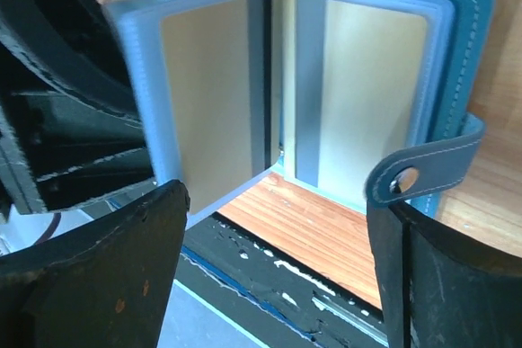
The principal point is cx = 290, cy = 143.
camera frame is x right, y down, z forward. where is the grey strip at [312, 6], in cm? (0.8, -5.0, 14.0)
